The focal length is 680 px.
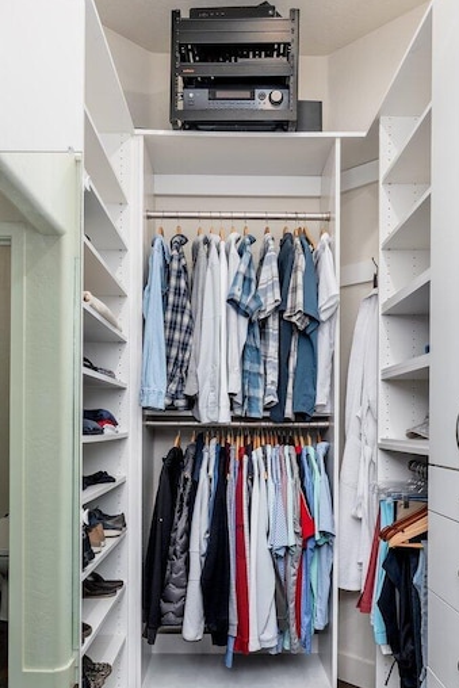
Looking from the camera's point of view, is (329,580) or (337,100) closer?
(329,580)

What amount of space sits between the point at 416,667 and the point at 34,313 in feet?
5.30

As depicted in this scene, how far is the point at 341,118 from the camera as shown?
3.19m

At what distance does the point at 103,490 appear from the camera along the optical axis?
229 centimetres

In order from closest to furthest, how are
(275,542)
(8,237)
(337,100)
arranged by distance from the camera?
(8,237), (275,542), (337,100)

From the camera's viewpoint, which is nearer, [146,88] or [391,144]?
[391,144]

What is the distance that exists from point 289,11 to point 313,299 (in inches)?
43.9

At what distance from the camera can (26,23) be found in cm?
192

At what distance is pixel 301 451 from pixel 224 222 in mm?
1115

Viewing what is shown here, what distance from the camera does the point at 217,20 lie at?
8.78ft

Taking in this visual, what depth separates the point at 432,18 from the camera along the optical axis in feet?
6.69

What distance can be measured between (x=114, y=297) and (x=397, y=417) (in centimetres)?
121

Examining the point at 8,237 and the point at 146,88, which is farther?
the point at 146,88

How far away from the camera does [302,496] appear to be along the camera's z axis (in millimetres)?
2625

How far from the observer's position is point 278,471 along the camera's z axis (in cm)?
265

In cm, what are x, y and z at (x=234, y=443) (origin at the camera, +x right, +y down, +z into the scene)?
(2, 43, 285)

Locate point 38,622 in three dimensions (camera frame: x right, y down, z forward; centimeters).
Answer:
(-52, 76, 177)

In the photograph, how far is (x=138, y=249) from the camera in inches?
109

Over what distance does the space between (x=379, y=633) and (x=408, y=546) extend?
0.35m

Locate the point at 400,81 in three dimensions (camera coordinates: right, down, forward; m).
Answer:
(0.58, -0.88, 2.44)

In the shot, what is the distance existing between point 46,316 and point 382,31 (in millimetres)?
2069

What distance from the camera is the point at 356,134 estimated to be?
9.24ft

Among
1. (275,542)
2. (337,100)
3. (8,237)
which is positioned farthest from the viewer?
(337,100)
